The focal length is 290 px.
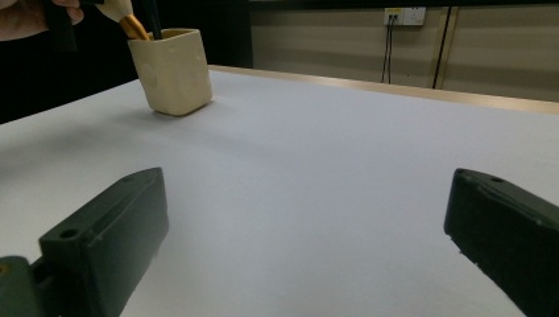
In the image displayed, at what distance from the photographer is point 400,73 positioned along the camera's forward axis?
55.11 inches

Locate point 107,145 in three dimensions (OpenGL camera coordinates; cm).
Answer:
(-21.9, 1.5, -36.4)

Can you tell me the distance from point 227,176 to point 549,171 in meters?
0.287

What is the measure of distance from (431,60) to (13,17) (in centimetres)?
143.2

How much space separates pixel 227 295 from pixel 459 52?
1.459 m

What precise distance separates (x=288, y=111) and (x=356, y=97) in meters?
0.108

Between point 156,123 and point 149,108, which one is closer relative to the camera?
point 156,123

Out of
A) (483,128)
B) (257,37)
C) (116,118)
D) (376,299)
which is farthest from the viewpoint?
(257,37)

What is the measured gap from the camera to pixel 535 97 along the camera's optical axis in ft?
3.889

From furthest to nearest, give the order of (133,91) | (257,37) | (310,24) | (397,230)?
(257,37) → (310,24) → (133,91) → (397,230)

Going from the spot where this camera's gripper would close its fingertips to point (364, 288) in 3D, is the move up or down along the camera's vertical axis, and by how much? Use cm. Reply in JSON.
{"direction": "down", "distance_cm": 7.2}

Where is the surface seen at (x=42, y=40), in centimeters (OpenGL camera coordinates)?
(-62.2, 31.0, -75.0)

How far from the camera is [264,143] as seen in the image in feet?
1.093

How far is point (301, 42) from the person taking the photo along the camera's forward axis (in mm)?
1578

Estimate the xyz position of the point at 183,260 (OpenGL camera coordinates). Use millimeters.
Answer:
(-67, -73, -203)

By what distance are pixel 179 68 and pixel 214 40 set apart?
3.121ft

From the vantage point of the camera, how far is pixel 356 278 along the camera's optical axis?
0.179 metres

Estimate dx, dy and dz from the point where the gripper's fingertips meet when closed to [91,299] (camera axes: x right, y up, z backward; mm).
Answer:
(-46, -22, 56)

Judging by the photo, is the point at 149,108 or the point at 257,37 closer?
the point at 149,108

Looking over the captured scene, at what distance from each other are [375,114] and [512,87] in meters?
1.234

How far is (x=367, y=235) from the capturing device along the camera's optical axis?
206 millimetres

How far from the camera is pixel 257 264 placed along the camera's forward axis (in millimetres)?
194

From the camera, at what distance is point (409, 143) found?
305mm

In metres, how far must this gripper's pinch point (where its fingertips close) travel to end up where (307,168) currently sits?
0.172

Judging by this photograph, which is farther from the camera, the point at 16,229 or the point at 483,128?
the point at 483,128

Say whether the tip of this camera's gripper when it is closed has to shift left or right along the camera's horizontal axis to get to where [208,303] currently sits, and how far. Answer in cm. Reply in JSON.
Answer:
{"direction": "left", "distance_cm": 5.1}

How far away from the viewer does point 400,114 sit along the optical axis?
365 mm
